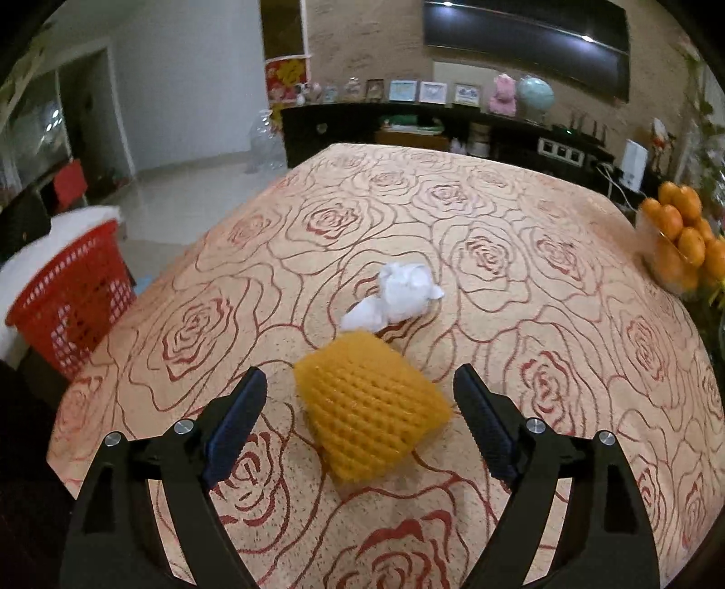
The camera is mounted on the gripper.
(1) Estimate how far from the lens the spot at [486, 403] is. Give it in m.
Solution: 0.085
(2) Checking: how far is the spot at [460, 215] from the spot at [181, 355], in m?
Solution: 0.314
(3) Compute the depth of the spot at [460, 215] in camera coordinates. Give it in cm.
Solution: 30.4
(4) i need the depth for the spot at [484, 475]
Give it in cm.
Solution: 11.3
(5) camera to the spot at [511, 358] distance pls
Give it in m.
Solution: 0.165
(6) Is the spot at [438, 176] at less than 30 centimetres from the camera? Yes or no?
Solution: no
